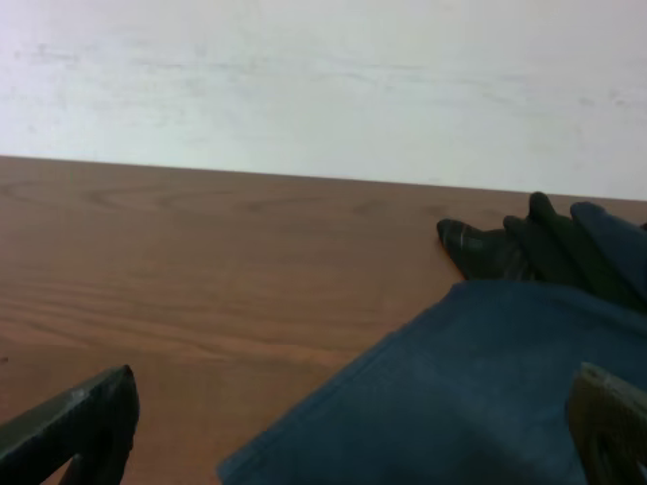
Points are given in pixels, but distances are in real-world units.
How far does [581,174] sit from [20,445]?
642mm

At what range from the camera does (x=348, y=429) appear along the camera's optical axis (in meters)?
0.273

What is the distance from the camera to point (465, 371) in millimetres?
302

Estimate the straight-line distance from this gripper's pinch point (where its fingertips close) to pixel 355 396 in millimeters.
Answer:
212

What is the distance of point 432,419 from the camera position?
0.903ft

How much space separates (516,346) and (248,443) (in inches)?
7.68

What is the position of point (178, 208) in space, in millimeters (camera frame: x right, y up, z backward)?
(-168, 40, -519)

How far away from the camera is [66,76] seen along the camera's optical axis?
57.5cm

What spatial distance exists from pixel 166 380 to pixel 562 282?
0.319m

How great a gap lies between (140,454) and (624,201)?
0.626m

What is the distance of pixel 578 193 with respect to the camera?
575 millimetres

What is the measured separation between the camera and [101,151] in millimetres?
623

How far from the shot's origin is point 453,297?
36.9 centimetres

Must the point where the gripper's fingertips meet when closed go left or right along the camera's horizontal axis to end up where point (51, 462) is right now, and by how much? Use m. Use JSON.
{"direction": "left", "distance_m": 0.050}

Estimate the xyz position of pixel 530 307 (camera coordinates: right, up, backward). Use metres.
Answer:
(0.162, -0.051, -0.333)

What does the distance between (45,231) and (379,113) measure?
400 mm

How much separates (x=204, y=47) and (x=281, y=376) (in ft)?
1.368

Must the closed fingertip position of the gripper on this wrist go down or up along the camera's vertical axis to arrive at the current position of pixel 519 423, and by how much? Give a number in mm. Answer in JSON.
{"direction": "down", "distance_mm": 79}

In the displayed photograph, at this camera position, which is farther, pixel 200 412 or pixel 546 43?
pixel 546 43

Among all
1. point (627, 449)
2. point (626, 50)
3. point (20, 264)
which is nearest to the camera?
point (627, 449)

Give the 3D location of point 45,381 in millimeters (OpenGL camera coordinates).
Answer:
(-186, -94, -303)

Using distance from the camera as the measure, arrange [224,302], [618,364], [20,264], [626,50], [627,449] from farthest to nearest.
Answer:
[626,50], [20,264], [224,302], [618,364], [627,449]

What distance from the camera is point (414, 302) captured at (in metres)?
0.384

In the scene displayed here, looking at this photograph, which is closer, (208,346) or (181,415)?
(181,415)

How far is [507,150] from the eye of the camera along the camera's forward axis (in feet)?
1.831

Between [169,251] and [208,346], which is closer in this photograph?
[208,346]

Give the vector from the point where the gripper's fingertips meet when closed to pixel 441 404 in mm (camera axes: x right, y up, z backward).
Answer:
(72, -72, -188)
